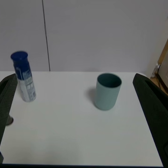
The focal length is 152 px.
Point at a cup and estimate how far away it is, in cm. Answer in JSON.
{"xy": [107, 91], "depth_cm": 42.2}
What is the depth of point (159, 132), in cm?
8.2
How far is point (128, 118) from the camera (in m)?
0.462
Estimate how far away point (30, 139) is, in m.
0.424
